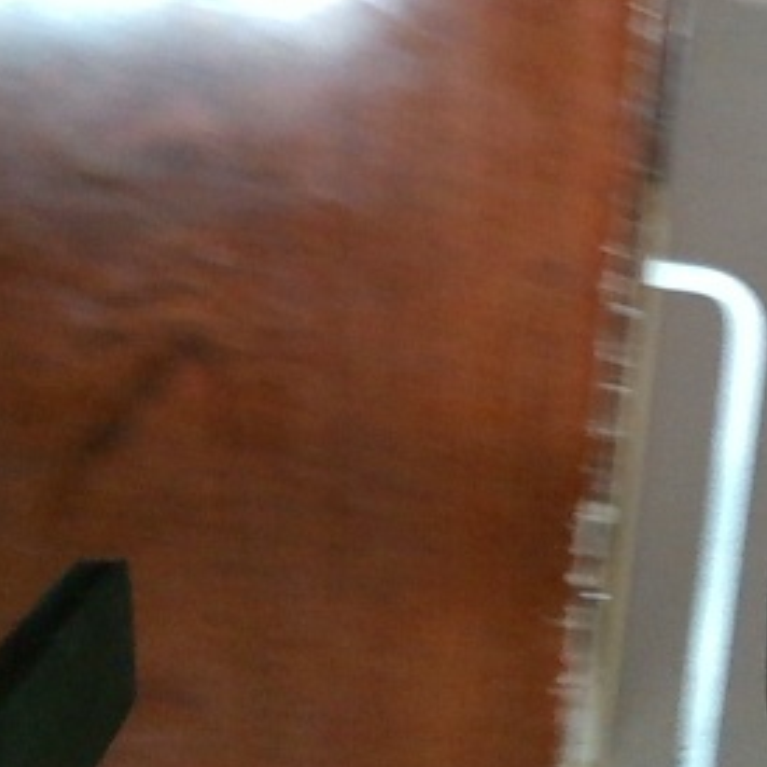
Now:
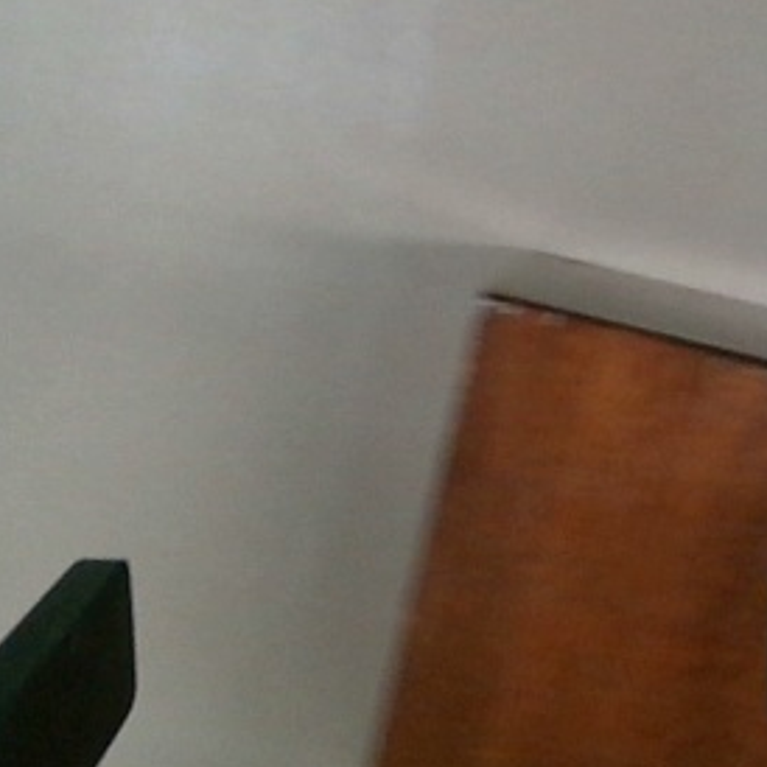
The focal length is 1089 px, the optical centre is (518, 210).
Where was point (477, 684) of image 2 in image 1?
out of view
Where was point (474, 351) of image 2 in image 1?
out of view
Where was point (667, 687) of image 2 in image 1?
out of view
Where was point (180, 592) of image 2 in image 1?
out of view
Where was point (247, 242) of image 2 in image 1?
out of view
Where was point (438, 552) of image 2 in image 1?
out of view
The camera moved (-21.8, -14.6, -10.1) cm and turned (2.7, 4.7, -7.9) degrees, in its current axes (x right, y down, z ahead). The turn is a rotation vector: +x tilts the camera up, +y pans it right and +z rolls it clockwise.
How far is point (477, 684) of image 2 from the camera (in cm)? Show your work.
Match in image 1: out of view, so can't triangulate
Depth: about 36.2 cm
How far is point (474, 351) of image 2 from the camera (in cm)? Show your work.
Match in image 1: out of view, so can't triangulate
Depth: about 36.1 cm
